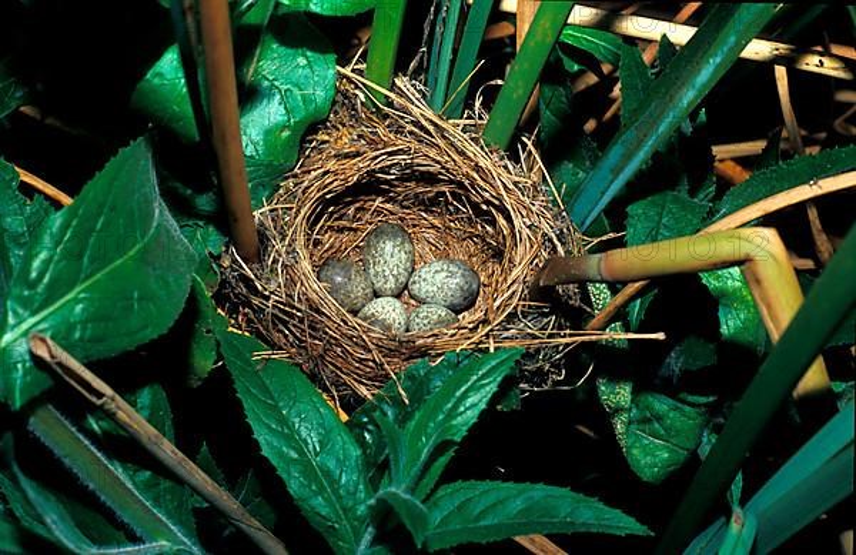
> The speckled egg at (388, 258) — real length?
2cm
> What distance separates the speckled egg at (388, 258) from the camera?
52cm
